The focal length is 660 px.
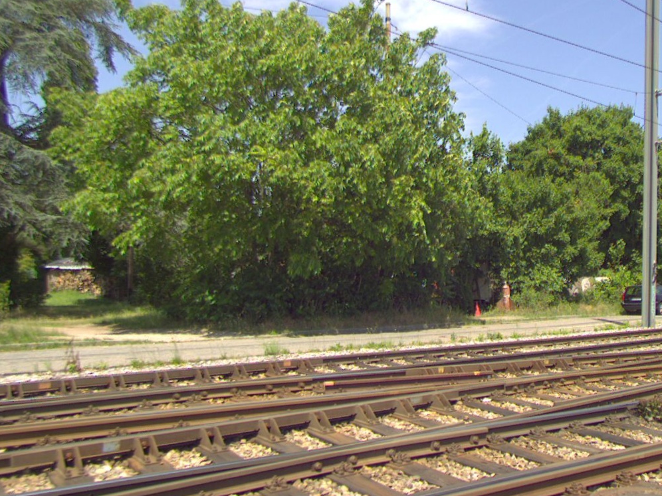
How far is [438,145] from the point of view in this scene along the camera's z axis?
2052 cm

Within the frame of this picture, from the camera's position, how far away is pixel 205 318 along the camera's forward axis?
20.9 metres

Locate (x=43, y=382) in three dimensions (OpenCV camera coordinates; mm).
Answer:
(-3605, 1658, 8797)

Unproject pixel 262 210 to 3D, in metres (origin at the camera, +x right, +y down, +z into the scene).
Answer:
(-1.88, -1.02, 18.98)

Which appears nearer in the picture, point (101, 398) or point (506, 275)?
point (101, 398)

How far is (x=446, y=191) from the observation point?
2276 centimetres

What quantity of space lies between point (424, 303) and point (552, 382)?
1493 cm

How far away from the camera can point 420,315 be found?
23.5 m

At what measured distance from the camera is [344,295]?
867 inches

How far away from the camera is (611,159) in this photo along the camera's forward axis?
130ft

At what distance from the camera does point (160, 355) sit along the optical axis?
13.4 meters

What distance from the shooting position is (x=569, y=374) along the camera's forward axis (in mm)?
9647

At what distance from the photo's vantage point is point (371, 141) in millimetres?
18776

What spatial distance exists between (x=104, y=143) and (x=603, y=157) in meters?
30.5

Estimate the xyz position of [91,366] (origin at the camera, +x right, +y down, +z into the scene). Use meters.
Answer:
(-3.70, 1.80, 10.76)

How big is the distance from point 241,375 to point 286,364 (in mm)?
892

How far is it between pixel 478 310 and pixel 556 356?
1730cm

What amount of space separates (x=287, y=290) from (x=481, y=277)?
1433 centimetres

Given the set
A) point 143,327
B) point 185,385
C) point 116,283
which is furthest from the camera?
point 116,283

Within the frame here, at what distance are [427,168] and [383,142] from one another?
221cm

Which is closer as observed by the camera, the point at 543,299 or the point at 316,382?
the point at 316,382

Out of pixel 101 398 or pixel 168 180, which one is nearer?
pixel 101 398

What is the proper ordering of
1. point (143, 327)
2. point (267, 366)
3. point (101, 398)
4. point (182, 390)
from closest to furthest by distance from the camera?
1. point (101, 398)
2. point (182, 390)
3. point (267, 366)
4. point (143, 327)
